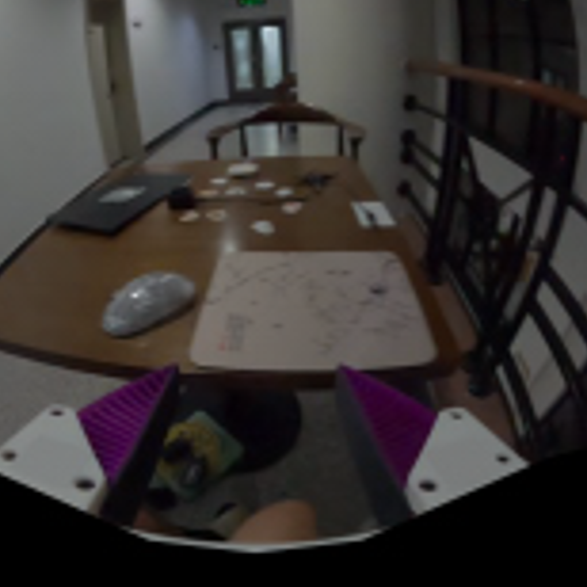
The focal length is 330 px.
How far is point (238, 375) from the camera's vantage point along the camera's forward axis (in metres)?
0.32

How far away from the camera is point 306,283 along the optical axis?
1.394 ft

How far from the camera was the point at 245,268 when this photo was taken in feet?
1.48

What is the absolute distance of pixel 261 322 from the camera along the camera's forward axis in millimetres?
369

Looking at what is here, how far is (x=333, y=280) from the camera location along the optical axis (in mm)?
430

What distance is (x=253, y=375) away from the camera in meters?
0.32

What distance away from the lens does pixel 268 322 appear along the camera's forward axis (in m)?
0.37

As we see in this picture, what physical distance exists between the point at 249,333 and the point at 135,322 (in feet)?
0.43

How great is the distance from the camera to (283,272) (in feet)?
1.45

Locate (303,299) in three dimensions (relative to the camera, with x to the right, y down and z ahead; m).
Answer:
(0.012, 0.007, 0.402)

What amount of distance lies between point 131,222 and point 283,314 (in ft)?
1.26

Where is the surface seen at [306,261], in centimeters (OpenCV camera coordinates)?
(1.9, -4.5, 46.3)

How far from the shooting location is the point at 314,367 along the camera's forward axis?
32.0 cm

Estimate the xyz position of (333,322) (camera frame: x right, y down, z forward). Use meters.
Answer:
(0.045, 0.032, 0.371)
